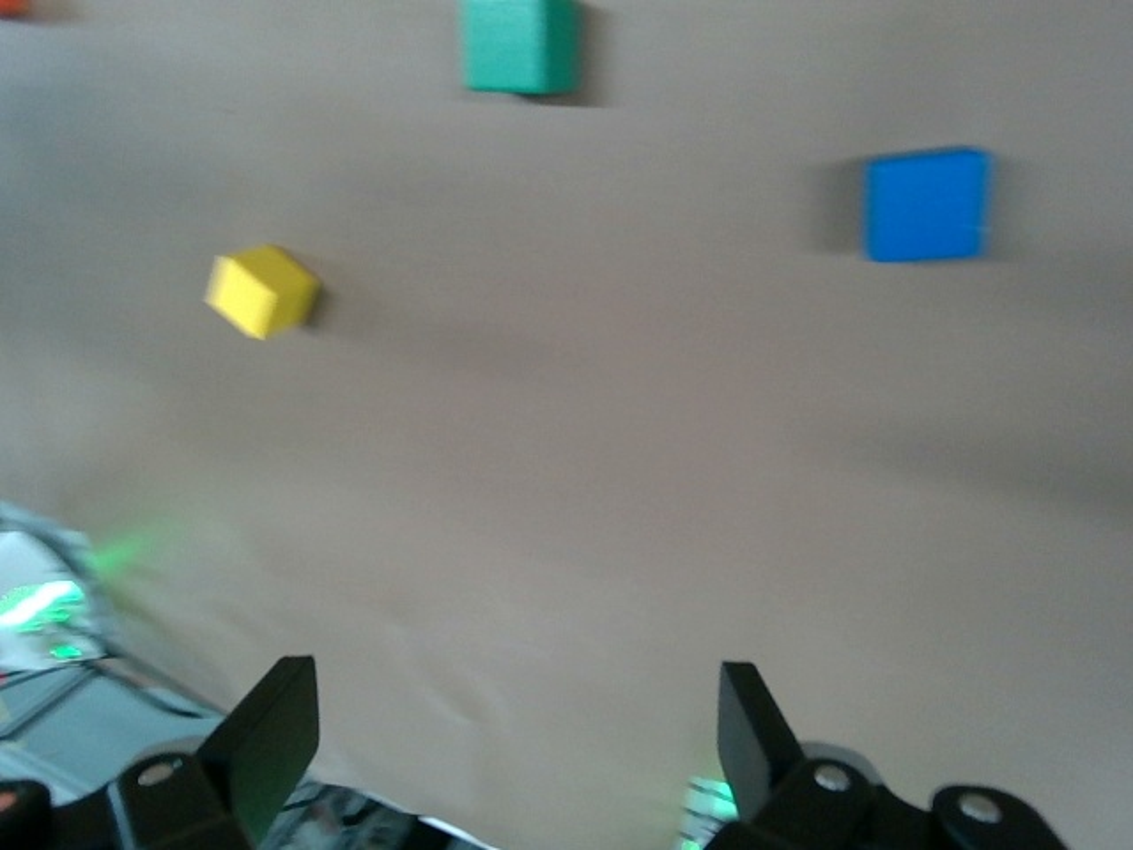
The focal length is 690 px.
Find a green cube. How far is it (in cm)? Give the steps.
Position in the image: (521, 43)
Endpoints: (464, 46), (578, 46)
Apparent size = 578 - 464 = 114 px
Actual size ≈ 6.7 cm
Distance = focal length * actual size / apparent size = 690 * 6.7 / 114 = 40.6 cm
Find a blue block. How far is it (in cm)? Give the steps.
Position in the image: (926, 195)
Endpoints: (927, 151), (927, 259)
Apparent size = 259 - 151 = 108 px
Actual size ≈ 5.1 cm
Distance = focal length * actual size / apparent size = 690 * 5.1 / 108 = 32.6 cm
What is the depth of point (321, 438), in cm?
64.0
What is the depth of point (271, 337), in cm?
60.9
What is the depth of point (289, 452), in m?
0.666
